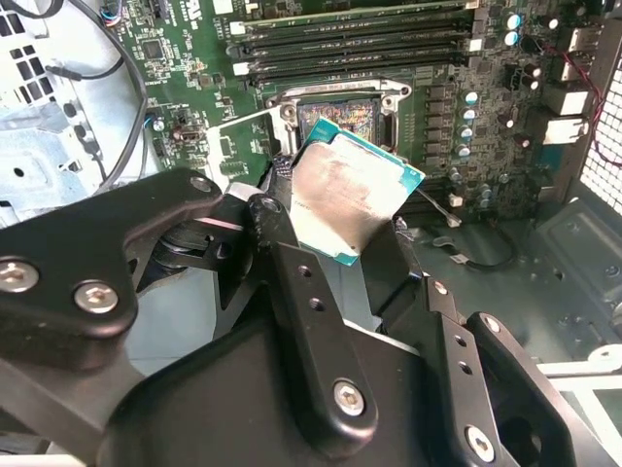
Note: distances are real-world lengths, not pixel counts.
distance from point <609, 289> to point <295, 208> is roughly 19.2 centimetres
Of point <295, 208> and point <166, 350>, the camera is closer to point <295, 208>.
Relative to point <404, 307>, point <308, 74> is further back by 14.8 centimetres.
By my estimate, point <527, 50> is 24.7 centimetres from the camera.
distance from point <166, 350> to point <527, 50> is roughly 30.9 centimetres
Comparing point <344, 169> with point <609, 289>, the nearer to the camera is point <344, 169>.
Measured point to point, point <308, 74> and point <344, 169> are 15.3 centimetres apart.
